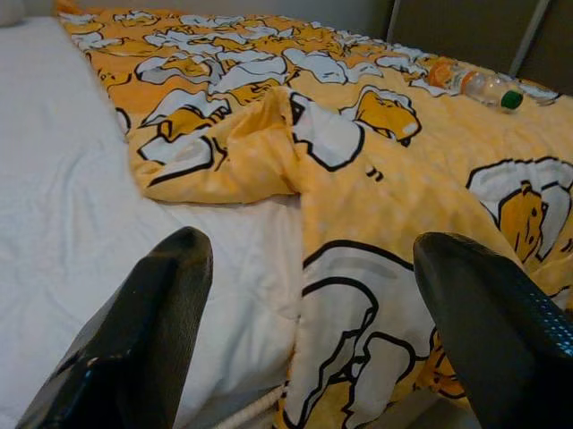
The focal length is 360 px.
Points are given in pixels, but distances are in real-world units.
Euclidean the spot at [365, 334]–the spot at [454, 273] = 272 millimeters.
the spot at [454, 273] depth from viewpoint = 82 millimeters.
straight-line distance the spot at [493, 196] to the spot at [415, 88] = 311 millimeters.
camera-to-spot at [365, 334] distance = 333 millimeters.
